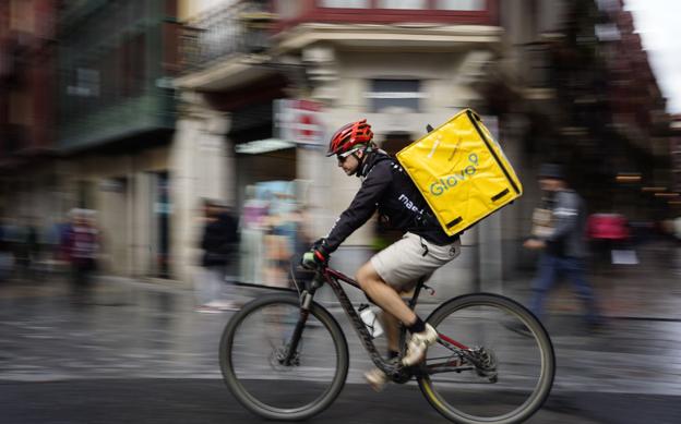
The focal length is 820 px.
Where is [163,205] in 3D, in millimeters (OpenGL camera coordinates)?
(-4235, 156, -19547)

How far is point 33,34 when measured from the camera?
1000 inches

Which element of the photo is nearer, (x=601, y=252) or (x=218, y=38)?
(x=218, y=38)

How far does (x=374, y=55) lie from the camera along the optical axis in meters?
13.2

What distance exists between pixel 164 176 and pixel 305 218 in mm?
10026

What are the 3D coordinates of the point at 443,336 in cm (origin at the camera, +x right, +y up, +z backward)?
(58, -70, -461)

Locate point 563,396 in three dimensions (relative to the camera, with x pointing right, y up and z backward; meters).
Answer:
(1.47, -1.21, -5.39)

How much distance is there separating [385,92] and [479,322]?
360 inches

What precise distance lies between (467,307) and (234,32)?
11.7 metres

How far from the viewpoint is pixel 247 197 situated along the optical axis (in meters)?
16.8

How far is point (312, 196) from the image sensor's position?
13.4 m

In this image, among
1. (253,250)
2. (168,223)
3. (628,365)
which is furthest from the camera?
(168,223)

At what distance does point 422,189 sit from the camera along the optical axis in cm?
449

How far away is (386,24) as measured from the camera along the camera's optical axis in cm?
1277

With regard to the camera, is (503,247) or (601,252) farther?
(601,252)

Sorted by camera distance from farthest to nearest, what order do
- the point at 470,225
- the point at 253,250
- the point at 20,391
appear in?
the point at 253,250
the point at 20,391
the point at 470,225

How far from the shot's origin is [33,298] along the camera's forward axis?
44.5 ft

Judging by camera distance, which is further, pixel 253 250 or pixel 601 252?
pixel 601 252

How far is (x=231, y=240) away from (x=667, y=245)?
93.4ft

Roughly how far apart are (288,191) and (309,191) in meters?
1.57

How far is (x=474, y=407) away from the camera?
183 inches

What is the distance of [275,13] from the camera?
13805mm

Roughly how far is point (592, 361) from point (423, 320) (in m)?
2.95
